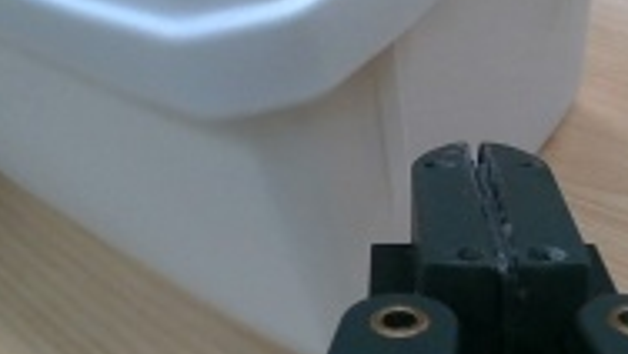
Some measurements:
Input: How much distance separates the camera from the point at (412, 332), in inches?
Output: The point at (412, 332) sits about 2.7 in away.
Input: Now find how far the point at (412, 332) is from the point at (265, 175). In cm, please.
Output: Looks like 9.4 cm.
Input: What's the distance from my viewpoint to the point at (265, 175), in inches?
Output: 6.3 in.
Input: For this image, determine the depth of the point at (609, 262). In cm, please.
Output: I'd estimate 22.7 cm.
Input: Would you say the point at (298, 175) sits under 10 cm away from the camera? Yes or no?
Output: no
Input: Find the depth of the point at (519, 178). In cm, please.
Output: 9.5 cm.
